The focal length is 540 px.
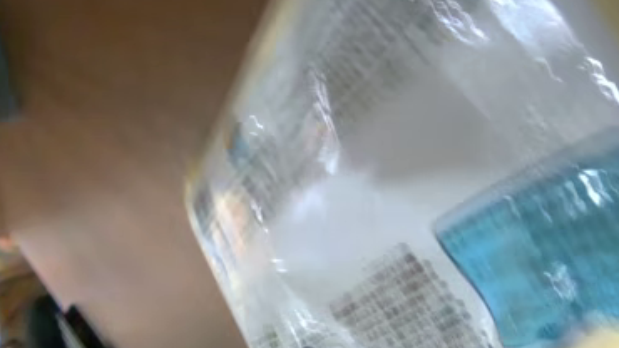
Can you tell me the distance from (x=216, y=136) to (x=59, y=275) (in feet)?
1.791

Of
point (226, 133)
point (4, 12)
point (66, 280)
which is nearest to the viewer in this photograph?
point (226, 133)

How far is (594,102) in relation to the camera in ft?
0.364

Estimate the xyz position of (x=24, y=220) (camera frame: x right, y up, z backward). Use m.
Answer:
(-0.397, -0.064, -0.764)

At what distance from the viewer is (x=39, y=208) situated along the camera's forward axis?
644mm

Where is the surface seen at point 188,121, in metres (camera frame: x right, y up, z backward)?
(-0.058, 0.025, -0.264)

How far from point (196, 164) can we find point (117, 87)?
86 mm

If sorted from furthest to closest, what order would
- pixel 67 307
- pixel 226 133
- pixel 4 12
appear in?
pixel 67 307, pixel 4 12, pixel 226 133

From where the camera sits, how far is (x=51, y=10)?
0.367 meters

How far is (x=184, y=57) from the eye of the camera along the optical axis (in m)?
0.245

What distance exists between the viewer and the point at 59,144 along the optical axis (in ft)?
1.552

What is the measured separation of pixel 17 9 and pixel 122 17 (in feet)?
0.672

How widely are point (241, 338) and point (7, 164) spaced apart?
1.835 feet

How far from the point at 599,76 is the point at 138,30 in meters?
0.225

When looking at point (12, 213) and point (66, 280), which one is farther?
point (12, 213)

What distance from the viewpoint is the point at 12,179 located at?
724 mm

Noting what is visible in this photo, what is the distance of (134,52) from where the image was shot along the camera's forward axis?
286 mm

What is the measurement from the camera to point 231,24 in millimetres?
207

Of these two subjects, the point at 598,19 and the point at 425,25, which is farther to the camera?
the point at 425,25

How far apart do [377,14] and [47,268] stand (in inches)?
28.79

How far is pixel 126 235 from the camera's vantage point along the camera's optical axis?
1.334 ft

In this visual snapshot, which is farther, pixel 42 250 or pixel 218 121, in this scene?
pixel 42 250

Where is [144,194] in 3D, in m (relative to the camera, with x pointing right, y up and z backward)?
(-0.104, -0.013, -0.346)
